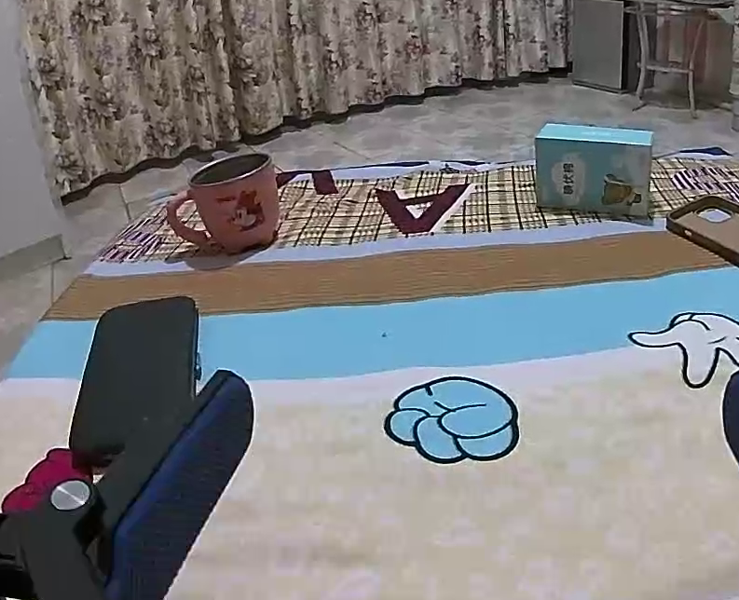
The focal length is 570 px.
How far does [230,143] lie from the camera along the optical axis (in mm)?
2421

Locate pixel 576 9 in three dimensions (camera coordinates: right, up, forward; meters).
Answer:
(1.081, 1.562, 2.679)

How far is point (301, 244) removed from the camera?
50.9cm

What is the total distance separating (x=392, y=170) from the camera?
2.088 ft

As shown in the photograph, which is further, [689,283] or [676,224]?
[676,224]

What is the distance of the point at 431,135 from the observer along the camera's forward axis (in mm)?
2286

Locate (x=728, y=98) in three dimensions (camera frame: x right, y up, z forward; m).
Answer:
(1.687, 0.935, 2.228)

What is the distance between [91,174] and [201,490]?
2.42m

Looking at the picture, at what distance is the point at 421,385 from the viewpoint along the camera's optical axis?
1.100 ft

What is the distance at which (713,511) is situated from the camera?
219 millimetres

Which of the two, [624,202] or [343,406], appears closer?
[343,406]

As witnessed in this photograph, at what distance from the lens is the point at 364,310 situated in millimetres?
411

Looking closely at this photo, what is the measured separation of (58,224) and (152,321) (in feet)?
5.19

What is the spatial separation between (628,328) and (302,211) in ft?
1.11

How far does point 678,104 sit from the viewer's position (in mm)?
2366

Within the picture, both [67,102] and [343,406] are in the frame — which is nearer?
[343,406]

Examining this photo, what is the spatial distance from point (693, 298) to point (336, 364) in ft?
0.82

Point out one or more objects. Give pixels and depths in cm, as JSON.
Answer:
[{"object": "blanket-covered bench", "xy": [485, 516], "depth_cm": 25.0}]
